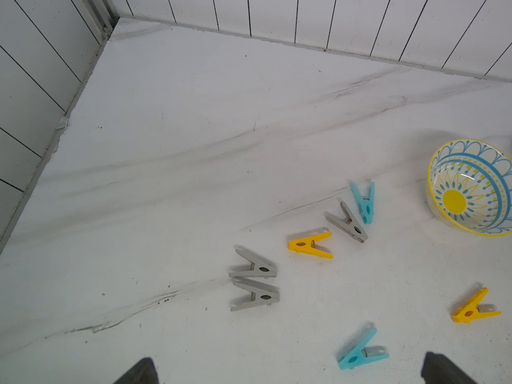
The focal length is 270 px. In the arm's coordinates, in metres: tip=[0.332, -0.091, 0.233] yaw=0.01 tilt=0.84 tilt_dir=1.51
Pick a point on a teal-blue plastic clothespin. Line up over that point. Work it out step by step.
Teal-blue plastic clothespin: pixel (356, 357)
Where the gripper would land: (266, 337)
Offset right in the picture: about 0.097 m
Offset up in the picture: about -0.018 m
Picture right, in the arm's axes = (cos(yaw), sin(yaw)) = (cos(0.01), sin(0.01)) = (1.000, 0.010)
Picture up, in the arm's axes = (-sin(yaw), cos(yaw)) = (-0.010, 1.000)
Move = offset right * picture right + offset up * picture up = 0.097 * (1.000, 0.010) + (-0.018) * (-0.010, 1.000) = (0.097, -0.017) m
New position = tip + move = (0.332, -0.091) + (0.097, -0.017) = (0.429, -0.108) m
Length of the move = sqrt(0.097^2 + (-0.017)^2) = 0.098 m
Lined up already (within 0.02 m)? 0.098 >= 0.02, so no
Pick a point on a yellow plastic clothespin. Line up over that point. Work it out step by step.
Yellow plastic clothespin: pixel (470, 311)
Where the gripper would land: (266, 337)
Offset right in the picture: about 0.237 m
Offset up in the picture: about 0.027 m
Picture right, in the arm's axes = (cos(yaw), sin(yaw)) = (cos(0.01), sin(0.01)) = (1.000, 0.010)
Picture up, in the arm's axes = (-sin(yaw), cos(yaw)) = (-0.010, 1.000)
Move = offset right * picture right + offset up * picture up = 0.237 * (1.000, 0.010) + 0.027 * (-0.010, 1.000) = (0.237, 0.029) m
New position = tip + move = (0.332, -0.091) + (0.237, 0.029) = (0.569, -0.062) m
Length of the move = sqrt(0.237^2 + 0.029^2) = 0.239 m
Lined up already (within 0.02 m)? 0.239 >= 0.02, so no
